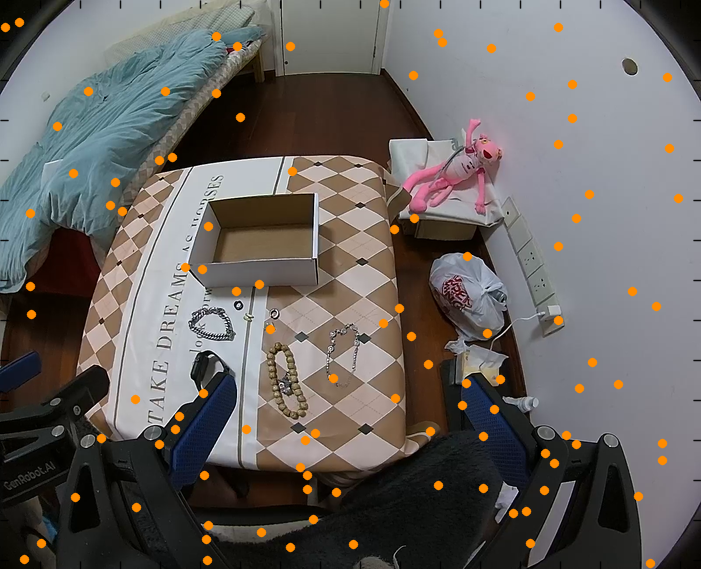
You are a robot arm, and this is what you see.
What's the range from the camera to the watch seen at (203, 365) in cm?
~30.8 cm.
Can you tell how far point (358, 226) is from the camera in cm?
~43.8 cm.
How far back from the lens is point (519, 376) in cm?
~70.7 cm.
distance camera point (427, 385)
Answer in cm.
~75.8 cm.
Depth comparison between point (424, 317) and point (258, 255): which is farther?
Point (424, 317).
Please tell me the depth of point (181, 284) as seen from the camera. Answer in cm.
~37.4 cm.
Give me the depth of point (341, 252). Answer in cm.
~41.4 cm.
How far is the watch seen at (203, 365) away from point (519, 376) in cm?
~84.8 cm.
